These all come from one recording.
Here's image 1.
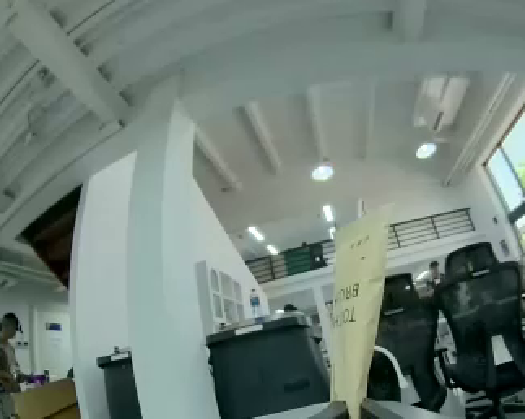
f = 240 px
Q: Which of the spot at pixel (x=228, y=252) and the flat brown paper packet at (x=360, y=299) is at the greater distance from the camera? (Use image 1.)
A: The spot at pixel (x=228, y=252) sits farther back.
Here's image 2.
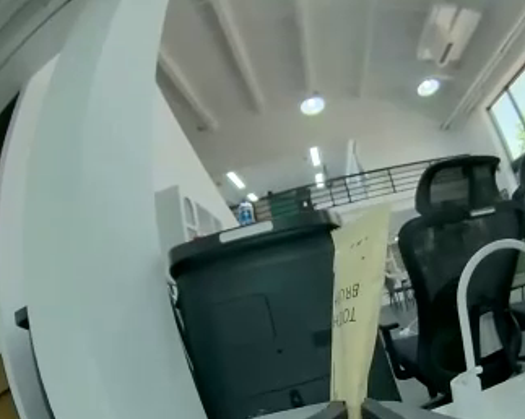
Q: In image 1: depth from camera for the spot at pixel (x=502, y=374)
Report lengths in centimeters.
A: About 61 centimeters from the camera.
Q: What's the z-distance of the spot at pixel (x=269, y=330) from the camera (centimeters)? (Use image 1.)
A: About 105 centimeters.
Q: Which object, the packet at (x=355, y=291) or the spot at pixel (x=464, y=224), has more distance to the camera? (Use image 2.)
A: The spot at pixel (x=464, y=224) is the farther one.
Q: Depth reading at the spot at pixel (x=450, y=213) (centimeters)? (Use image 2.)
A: 57 centimeters.
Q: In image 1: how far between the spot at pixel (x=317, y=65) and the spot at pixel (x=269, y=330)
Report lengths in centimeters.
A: Around 149 centimeters, point to point.
